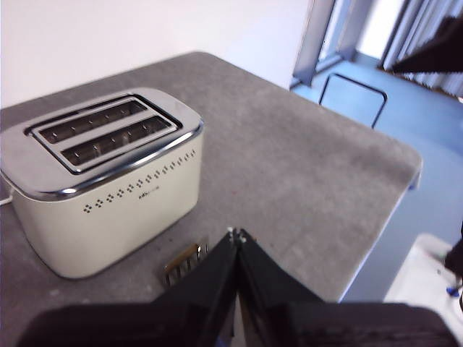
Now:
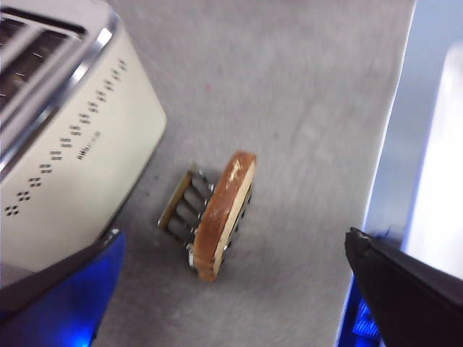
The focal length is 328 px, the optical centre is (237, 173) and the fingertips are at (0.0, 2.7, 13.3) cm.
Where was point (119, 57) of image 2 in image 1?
[193, 147]
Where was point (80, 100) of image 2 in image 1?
[160, 162]
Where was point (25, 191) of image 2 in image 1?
[101, 201]
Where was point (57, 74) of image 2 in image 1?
[154, 142]
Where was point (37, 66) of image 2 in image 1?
[143, 133]
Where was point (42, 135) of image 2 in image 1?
[131, 172]
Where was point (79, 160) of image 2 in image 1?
[138, 199]
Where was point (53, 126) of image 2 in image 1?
[139, 169]
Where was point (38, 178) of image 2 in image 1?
[113, 196]
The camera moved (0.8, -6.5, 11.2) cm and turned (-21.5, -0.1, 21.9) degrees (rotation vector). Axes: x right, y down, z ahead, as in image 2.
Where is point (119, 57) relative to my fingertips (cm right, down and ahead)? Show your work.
In image 1: (193, 147)
Lens distortion: small
Without the rotation = (193, 147) rotated by (21.5, 0.1, -21.9) degrees = (157, 37)
Shift in x = 157 − 119 = 38 px
Pixels from centre = 157 − 237 = -80 px
Depth = (focal length × move right − pixels from centre × move ahead) / shift = (328 × 0.8 − (-80) × 11.2) / 38 = (262.4 − (-896)) / 38 = 1158.4 / 38 = 30.5 cm
Right of the camera = (x − centre x) × depth / focal length = (119 − 237) × 30.5 / 328 = -11.0 cm
Down from the camera = (y − centre y) × depth / focal length = (57 − 173) × 30.5 / 328 = -10.8 cm
Offset = (right, down, depth) − fingertips = (-11.0, -10.8, 30.5) − (0.0, 2.7, 13.3) = (-11.0, -13.5, 17.2) cm
Would closing now pinch that exact spot? no
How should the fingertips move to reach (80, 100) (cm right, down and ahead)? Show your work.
In image 1: (160, 162)
Lens distortion: small
Without the rotation = (160, 162) rotated by (21.5, 0.1, -21.9) degrees = (132, 67)
Shift in x = 132 − 80 = 52 px
Pixels from centre = 132 − 237 = -105 px
Depth = (focal length × move right − pixels from centre × move ahead) / shift = (328 × 0.8 − (-105) × 11.2) / 52 = (262.4 − (-1176)) / 52 = 1438.4 / 52 = 27.7 cm
Right of the camera ≈ -13.1 cm
Down from the camera ≈ -6.2 cm
Offset = (right, down, depth) − fingertips = (-13.1, -6.2, 27.7) − (0.0, 2.7, 13.3) = (-13.1, -8.9, 14.4) cm
Would closing now pinch that exact spot? no
